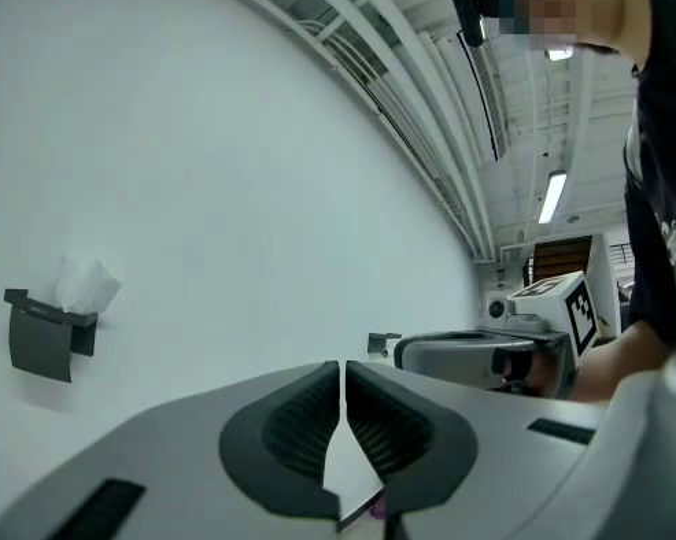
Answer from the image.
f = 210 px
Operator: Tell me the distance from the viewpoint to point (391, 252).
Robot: 122.9 cm.
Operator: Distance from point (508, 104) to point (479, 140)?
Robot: 42.8 cm.
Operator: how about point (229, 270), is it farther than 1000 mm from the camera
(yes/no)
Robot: No.
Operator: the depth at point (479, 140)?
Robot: 140.8 cm.
